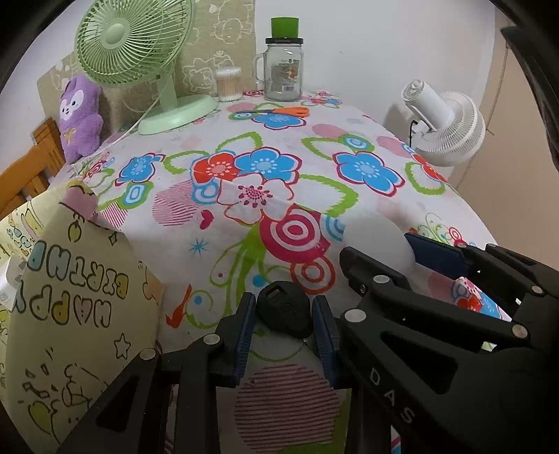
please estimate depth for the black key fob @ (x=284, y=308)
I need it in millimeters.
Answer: 119 millimeters
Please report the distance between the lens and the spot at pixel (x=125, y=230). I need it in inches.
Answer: 6.4 inches
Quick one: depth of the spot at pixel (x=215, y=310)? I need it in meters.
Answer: 0.125 meters
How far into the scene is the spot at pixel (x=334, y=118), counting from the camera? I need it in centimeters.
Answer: 30.8 centimeters
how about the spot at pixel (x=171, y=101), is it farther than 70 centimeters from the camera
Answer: no
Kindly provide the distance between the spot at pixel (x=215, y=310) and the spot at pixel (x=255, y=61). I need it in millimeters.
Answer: 539 millimeters
